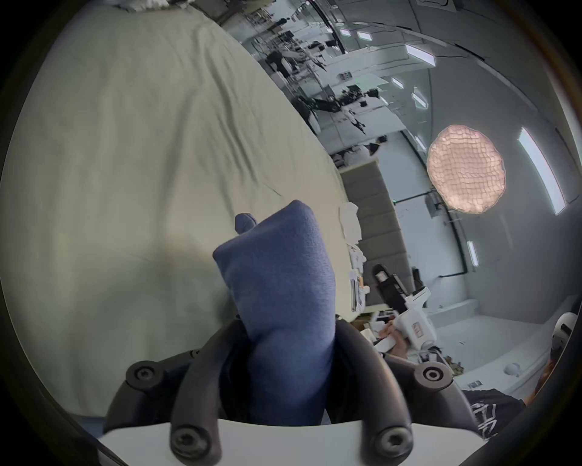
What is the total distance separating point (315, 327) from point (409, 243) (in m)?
7.37

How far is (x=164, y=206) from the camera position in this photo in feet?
0.55

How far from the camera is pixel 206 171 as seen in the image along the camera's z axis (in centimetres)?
23.2

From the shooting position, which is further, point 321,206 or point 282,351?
point 321,206

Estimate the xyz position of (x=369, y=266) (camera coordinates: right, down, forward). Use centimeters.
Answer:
(55.3, 23.2, 111.8)

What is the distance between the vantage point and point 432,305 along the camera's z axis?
15.477 ft

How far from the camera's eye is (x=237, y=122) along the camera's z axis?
12.98 inches

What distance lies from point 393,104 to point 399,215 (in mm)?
5266

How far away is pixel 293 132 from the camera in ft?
2.21

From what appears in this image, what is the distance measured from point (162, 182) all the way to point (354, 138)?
3311 mm

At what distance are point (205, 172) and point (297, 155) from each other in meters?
0.47

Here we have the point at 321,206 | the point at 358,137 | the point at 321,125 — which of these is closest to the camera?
the point at 321,206

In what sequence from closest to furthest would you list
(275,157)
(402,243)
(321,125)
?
(275,157), (402,243), (321,125)

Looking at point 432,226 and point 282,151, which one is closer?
point 282,151

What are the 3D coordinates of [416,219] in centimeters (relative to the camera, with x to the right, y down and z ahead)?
(505.8, -57.3, 578.9)

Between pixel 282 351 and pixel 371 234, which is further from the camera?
pixel 371 234

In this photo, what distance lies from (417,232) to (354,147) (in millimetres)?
4768

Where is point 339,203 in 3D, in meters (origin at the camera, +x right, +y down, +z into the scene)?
(0.304, -0.186, 1.046)

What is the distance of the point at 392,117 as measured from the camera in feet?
7.88

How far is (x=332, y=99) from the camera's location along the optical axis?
84.89 inches

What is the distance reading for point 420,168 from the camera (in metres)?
5.68

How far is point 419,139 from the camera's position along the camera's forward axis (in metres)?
5.66

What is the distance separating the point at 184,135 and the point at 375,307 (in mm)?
1266
